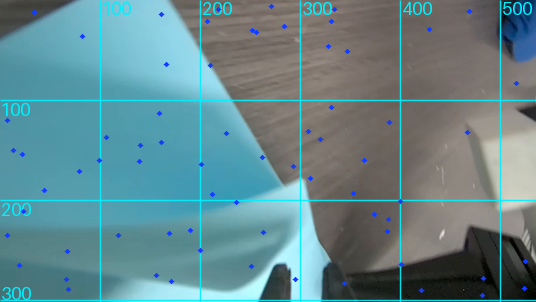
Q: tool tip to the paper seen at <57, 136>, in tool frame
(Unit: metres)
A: 0.062 to the left, then 0.050 up, then 0.003 forward
